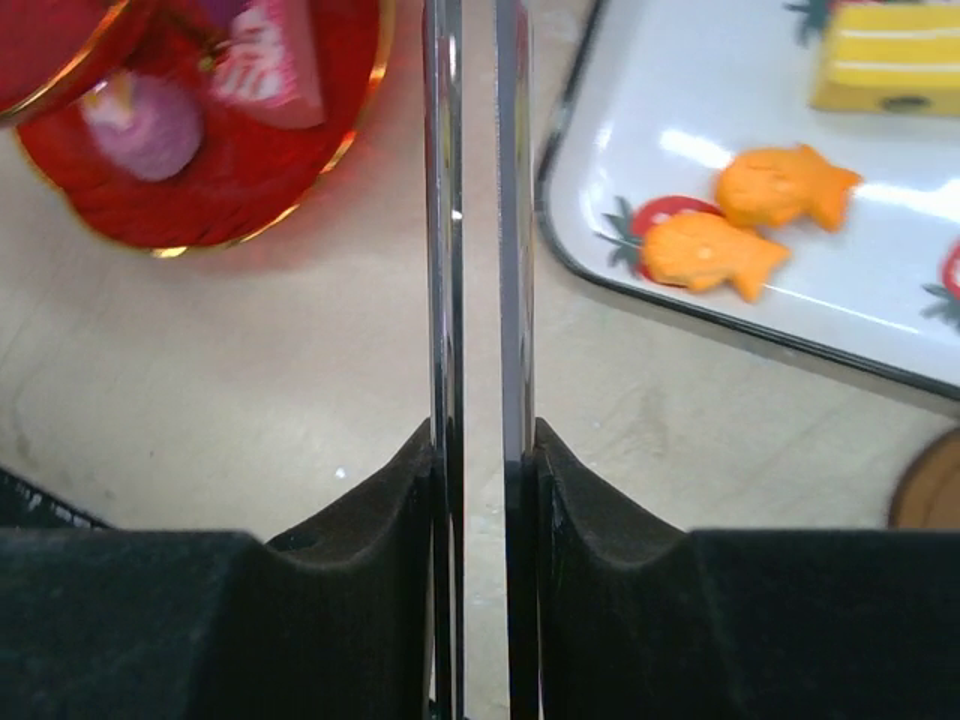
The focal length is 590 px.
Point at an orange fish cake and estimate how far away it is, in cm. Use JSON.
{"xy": [695, 251], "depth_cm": 25.8}
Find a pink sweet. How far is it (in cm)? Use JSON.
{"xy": [267, 75], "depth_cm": 28.4}
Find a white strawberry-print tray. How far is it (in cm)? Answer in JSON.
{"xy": [681, 83], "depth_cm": 27.4}
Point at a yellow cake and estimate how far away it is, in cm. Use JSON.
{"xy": [891, 56], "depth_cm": 23.0}
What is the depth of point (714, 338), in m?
0.279
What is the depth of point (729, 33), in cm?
26.7
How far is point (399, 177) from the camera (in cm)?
31.3
